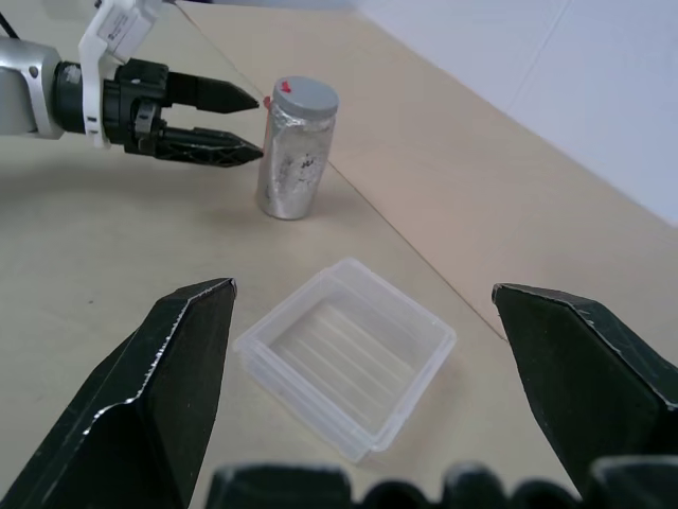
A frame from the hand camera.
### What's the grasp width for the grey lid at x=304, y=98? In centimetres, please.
4.7cm or so.

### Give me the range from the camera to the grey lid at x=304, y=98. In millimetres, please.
I'd say 306mm.

